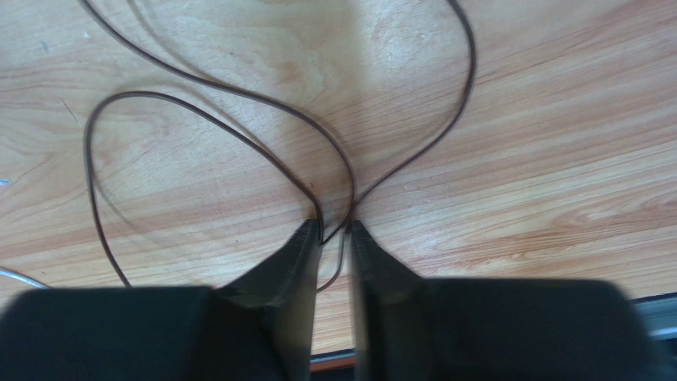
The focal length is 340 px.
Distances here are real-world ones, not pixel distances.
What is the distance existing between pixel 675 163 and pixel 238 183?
0.18 metres

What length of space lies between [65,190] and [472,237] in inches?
6.92

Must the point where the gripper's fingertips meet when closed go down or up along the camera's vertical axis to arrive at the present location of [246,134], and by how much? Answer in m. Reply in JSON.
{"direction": "up", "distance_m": 0.037}

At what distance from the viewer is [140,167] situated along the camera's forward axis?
13.1 centimetres

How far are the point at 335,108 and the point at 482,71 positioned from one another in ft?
0.17

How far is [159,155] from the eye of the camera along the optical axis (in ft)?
0.42

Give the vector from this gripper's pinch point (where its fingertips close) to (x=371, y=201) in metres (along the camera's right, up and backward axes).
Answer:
(0.016, 0.012, 0.005)

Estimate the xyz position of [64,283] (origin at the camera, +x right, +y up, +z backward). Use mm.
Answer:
(-134, -47, -167)

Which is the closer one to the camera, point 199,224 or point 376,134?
point 376,134

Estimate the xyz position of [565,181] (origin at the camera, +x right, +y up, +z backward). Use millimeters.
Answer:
(97, 3, -142)

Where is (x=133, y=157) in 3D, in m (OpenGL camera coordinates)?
(-0.076, 0.012, -0.128)

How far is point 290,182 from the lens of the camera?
0.14 m

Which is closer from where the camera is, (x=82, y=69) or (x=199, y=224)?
(x=82, y=69)

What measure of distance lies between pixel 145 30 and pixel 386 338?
11.0 centimetres

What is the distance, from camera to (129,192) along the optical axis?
13.7cm

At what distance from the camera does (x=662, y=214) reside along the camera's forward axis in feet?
0.51

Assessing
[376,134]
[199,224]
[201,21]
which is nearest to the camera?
[201,21]

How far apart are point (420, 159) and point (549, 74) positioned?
0.05 meters

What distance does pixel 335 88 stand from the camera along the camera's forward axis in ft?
0.38

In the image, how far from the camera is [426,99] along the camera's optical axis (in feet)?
0.39

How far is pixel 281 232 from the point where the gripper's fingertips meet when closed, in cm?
2.4

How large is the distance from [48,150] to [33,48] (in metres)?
0.04

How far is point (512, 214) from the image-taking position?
0.15 metres

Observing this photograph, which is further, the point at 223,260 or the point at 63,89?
the point at 223,260

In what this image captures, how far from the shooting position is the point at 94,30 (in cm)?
10.2

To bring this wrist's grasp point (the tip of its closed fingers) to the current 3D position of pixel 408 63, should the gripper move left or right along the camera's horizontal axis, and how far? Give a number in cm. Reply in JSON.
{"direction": "right", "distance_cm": 2.5}

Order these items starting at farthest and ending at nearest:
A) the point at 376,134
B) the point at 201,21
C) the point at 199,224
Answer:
the point at 199,224 > the point at 376,134 > the point at 201,21
